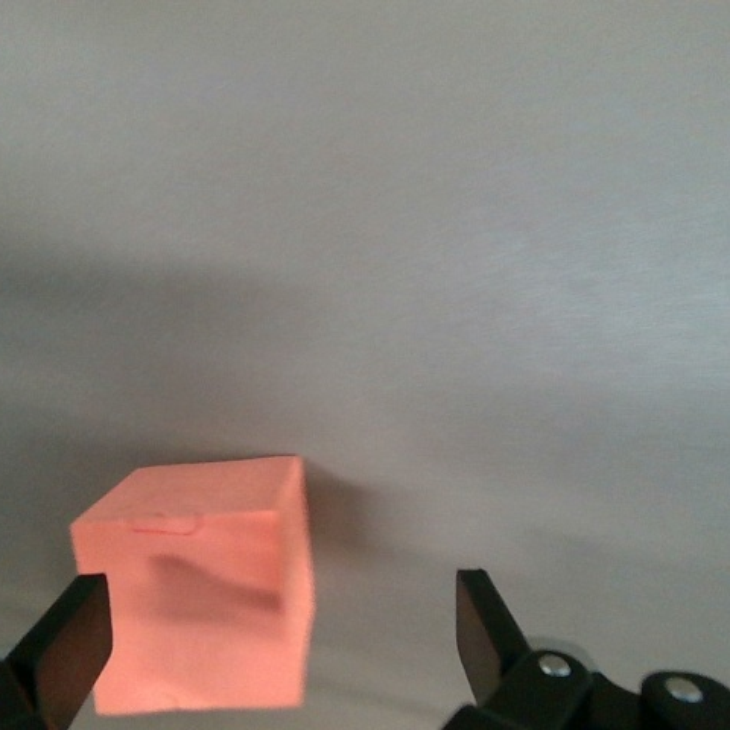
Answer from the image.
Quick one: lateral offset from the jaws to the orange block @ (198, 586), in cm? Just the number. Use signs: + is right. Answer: -2.3
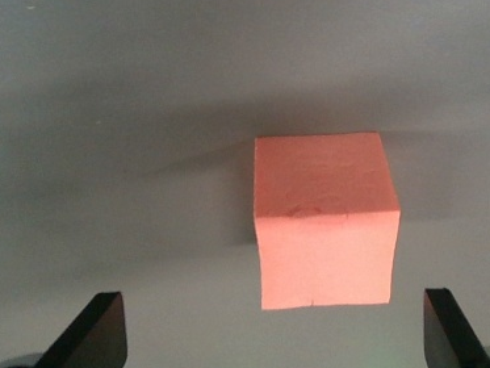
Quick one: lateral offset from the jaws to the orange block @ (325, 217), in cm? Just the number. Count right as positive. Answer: +1.8
